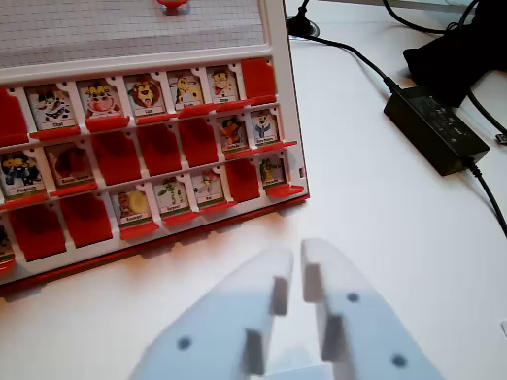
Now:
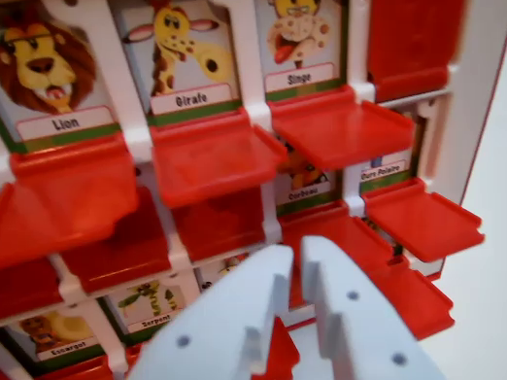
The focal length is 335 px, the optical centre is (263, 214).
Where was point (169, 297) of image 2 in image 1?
[179, 194]
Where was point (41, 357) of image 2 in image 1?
[122, 220]
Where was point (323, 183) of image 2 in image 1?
[241, 142]
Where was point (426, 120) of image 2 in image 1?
[275, 116]
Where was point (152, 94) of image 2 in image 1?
[176, 103]
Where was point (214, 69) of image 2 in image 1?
[195, 95]
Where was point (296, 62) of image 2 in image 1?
[222, 95]
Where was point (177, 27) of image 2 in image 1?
[184, 83]
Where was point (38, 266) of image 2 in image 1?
[134, 160]
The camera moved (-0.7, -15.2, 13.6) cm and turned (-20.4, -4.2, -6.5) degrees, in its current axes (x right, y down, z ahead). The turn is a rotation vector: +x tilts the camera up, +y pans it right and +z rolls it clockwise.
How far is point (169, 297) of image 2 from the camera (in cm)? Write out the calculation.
Same point in image 1: (179, 194)
Lens distortion: small
With the camera's turn undone = (179, 194) rotated by (20.4, 4.2, 6.5) degrees = (208, 59)
Parallax in y = 59 - 297 = -238 px
Pixels from centre = 59 - 214 = -155 px
Depth = (focal length × move down - pixels from centre × move ahead) / parallax = (335 × (-15.2) - (-155) × 13.6) / (-238) = (-5092 - (-2108)) / (-238) = -2984 / (-238) = 12.5 cm
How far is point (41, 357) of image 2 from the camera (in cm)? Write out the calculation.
Same point in image 1: (122, 220)
Lens distortion: small
With the camera's turn undone = (122, 220) rotated by (20.4, 4.2, 6.5) degrees = (149, 82)
Parallax in y = 82 - 357 = -275 px
Pixels from centre = 82 - 214 = -132 px
Depth = (focal length × move down - pixels from centre × move ahead) / parallax = (335 × (-15.2) - (-132) × 13.6) / (-275) = (-5092 - (-1795.2)) / (-275) = -3296.8 / (-275) = 12.0 cm
